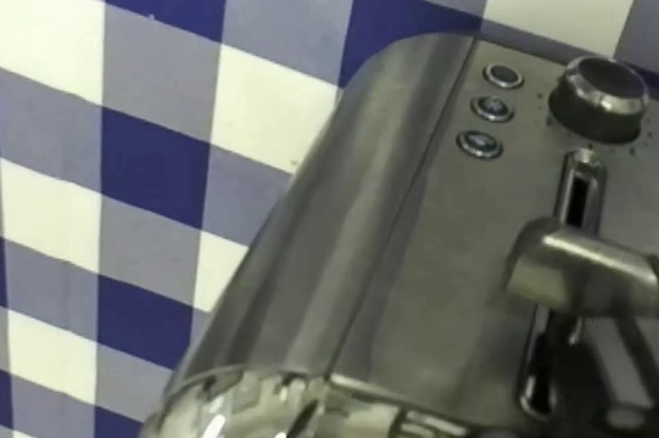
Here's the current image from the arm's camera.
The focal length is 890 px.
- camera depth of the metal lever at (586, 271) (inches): 7.0
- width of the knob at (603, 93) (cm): 2.6
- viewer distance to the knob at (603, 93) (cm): 24.7
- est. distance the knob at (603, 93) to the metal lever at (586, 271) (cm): 8.7
